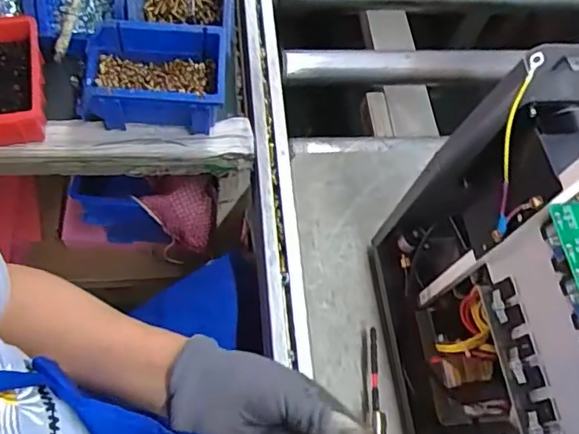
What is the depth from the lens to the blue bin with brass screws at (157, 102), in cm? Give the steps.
Edge pixels: (84, 77), (226, 77)
True span across the view ≈ 16.1 cm
Apparent span = 226 − 84 = 142 px
Focal length ≈ 540 px
Depth = focal length × true span ÷ apparent span = 540 × 16.1 ÷ 142 = 61.2 cm
